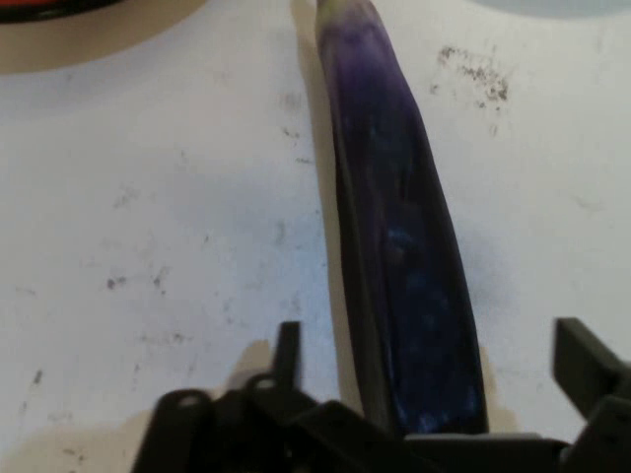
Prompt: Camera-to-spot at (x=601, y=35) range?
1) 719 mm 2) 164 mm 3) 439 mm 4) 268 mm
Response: 4) 268 mm

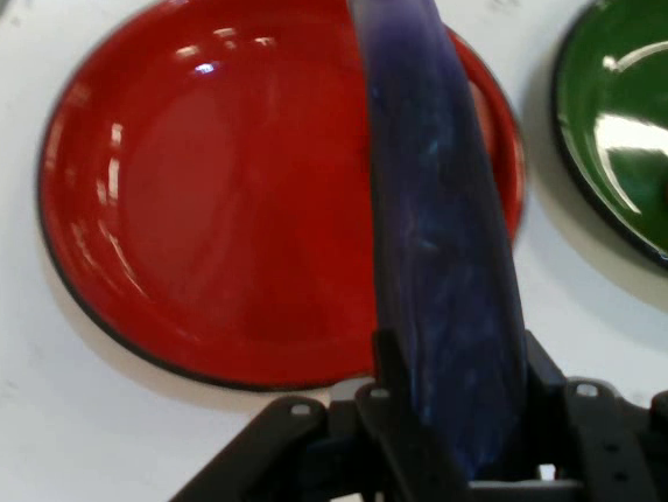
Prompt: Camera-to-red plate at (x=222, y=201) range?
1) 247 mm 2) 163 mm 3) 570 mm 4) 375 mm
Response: 4) 375 mm

